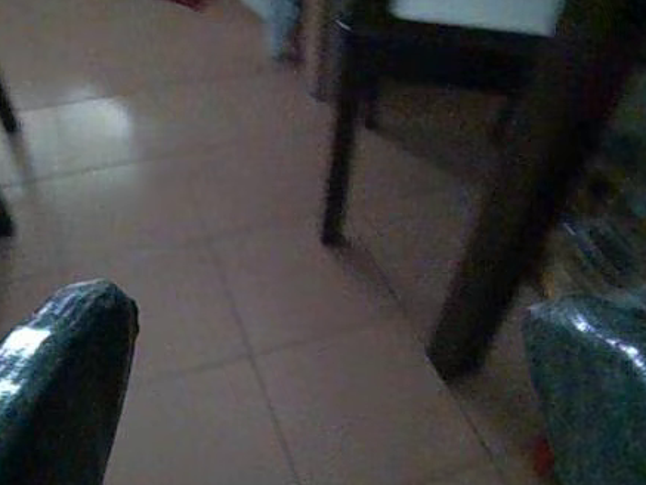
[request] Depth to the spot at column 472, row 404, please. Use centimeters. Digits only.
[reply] 93.2
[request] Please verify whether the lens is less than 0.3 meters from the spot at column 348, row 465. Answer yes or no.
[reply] No
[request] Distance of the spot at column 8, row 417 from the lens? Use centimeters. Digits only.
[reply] 6.1
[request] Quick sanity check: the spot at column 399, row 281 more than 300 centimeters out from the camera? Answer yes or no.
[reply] No
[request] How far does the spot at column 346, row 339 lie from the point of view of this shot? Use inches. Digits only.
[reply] 39.0
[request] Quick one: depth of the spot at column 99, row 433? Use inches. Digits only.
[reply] 3.2
